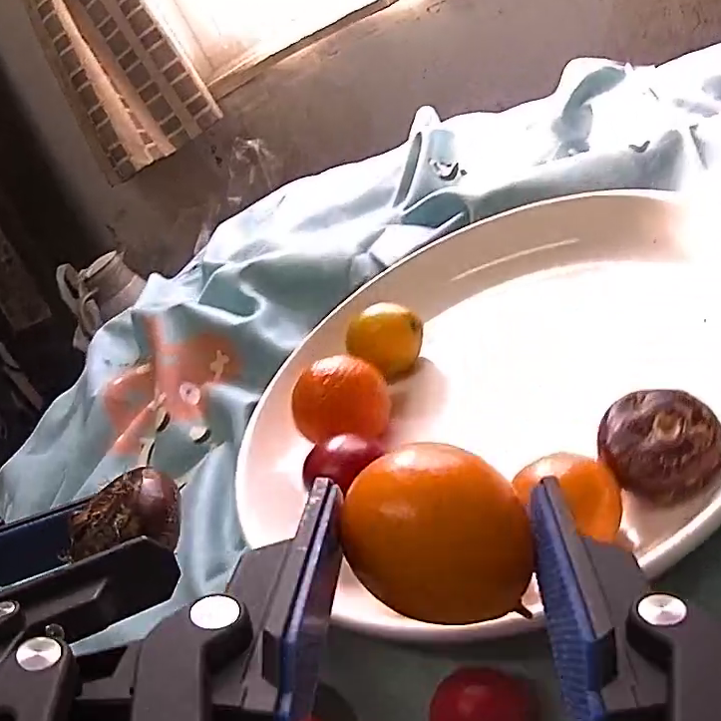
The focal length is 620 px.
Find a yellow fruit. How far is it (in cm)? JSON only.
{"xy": [385, 335], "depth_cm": 30.7}
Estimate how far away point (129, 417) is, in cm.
40.6
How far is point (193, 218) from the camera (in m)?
1.389
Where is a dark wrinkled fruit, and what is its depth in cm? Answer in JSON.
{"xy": [661, 444], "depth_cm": 18.5}
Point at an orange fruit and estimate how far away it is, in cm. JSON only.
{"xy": [435, 529], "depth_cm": 10.4}
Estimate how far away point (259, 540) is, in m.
0.226
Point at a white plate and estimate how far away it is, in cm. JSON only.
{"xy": [550, 308], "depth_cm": 30.9}
